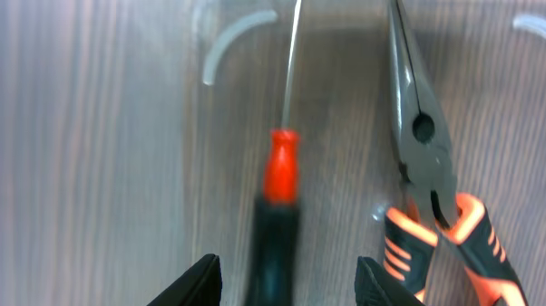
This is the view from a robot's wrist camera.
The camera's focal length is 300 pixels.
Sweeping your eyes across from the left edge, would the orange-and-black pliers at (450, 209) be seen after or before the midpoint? after
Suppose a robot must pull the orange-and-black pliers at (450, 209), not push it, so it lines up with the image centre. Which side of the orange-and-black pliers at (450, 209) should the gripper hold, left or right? left
